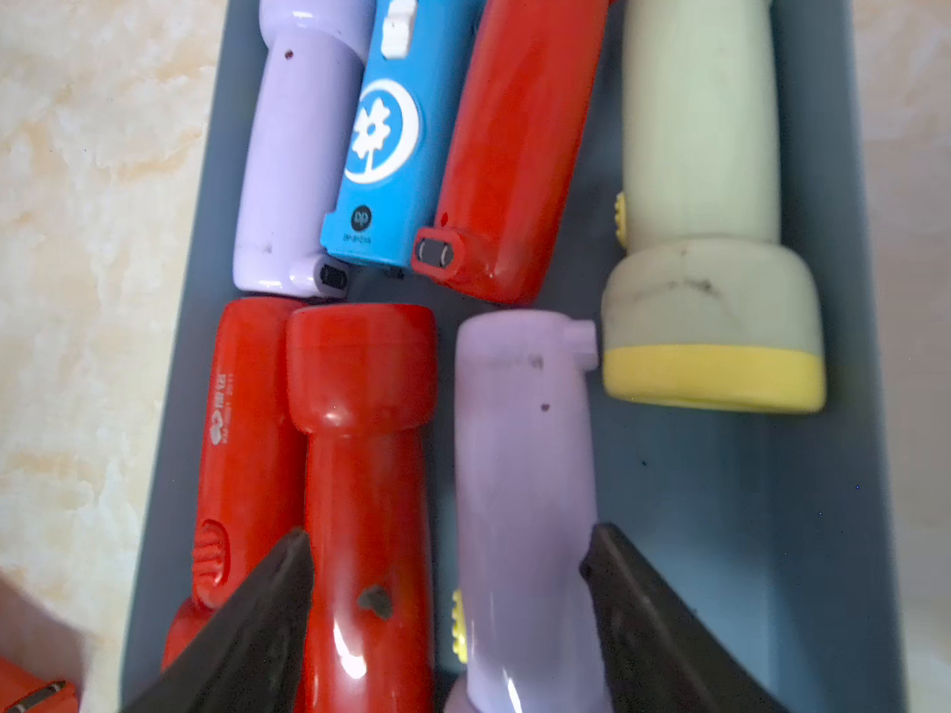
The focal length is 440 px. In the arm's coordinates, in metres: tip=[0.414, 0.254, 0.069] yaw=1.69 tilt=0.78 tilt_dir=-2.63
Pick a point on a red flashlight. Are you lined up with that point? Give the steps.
Red flashlight: at (362, 351)
Where the gripper would land if lowered vertically: (471, 547)
Error right in the picture ≈ -0.030 m
Error up in the picture ≈ 0.044 m
Picture right, in the arm's axes = (cos(yaw), sin(yaw)) = (cos(1.69), sin(1.69)) = (-0.119, 0.993)
Picture up, in the arm's axes = (-sin(yaw), cos(yaw)) = (-0.993, -0.119)
Move = error right × picture right + error up × picture up = -0.030 × (-0.119, 0.993) + 0.044 × (-0.993, -0.119) = (-0.040, -0.035) m
New position = tip + move = (0.414, 0.254) + (-0.040, -0.035) = (0.374, 0.219) m
Distance to move = √((-0.040)² + (-0.035)²) = 0.053 m
Lined up (within 0.02 m)? 0.053 ≥ 0.02, so no
